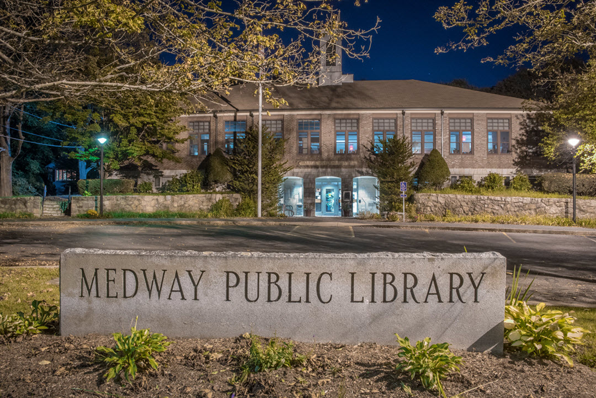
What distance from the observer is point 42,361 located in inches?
145

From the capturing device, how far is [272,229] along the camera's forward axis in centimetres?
1881

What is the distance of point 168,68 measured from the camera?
31.0 ft

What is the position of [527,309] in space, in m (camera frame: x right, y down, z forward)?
(2.32, 1.12, 4.12)

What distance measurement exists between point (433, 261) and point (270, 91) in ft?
20.9

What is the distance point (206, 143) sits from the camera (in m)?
33.4

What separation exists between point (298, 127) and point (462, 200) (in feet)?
44.8

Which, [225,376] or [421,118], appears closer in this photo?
[225,376]

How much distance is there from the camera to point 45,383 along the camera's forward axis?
11.1 ft

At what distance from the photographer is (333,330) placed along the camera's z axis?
13.4 ft

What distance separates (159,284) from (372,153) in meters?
27.2

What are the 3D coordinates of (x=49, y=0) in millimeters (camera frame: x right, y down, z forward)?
(-6350, -5071, 10461)

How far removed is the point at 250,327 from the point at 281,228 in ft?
49.0

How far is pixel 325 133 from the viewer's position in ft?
104

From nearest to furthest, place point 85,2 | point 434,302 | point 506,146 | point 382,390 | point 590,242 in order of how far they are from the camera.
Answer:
point 382,390
point 434,302
point 85,2
point 590,242
point 506,146

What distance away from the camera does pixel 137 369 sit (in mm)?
3414

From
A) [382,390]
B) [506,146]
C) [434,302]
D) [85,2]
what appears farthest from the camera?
[506,146]

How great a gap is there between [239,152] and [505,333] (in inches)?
1061

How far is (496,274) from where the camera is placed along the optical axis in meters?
3.97

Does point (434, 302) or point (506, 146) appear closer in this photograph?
point (434, 302)

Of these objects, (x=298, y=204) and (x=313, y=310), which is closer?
(x=313, y=310)

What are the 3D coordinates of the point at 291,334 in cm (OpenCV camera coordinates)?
(-6, 137, 413)

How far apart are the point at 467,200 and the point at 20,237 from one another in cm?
2233
